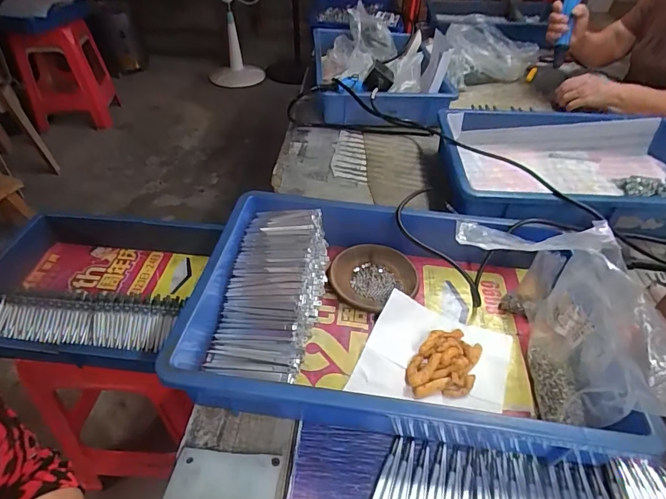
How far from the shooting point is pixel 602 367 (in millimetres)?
370

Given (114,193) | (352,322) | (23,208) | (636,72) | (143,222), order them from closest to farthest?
(352,322) → (143,222) → (636,72) → (23,208) → (114,193)

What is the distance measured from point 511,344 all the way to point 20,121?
6.068ft

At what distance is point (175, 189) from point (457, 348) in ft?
4.721

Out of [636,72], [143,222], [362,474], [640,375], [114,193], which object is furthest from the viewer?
[114,193]

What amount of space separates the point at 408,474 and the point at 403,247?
0.283m

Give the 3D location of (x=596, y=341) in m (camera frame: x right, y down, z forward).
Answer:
(0.239, 0.084, 0.376)

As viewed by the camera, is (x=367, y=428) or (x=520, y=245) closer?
(x=520, y=245)

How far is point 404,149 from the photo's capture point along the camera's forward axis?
2.625 feet

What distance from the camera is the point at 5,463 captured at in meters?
0.287

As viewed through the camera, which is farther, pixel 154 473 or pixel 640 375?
pixel 154 473

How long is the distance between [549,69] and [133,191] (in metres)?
1.527

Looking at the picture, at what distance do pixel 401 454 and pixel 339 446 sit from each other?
0.194 feet

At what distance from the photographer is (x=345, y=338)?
0.476 m

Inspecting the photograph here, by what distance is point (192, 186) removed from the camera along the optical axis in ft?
5.308

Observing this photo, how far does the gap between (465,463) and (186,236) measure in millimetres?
595

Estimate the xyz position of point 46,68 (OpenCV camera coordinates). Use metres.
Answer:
(-1.315, -0.832, 1.851)

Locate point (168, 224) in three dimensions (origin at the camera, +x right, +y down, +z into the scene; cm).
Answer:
(-30.3, -4.6, 74.9)

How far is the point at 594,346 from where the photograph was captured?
0.379m

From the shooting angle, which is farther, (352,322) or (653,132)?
(653,132)

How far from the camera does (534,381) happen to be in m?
0.435

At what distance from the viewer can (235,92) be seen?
2227 millimetres

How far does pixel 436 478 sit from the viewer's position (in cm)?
37.2
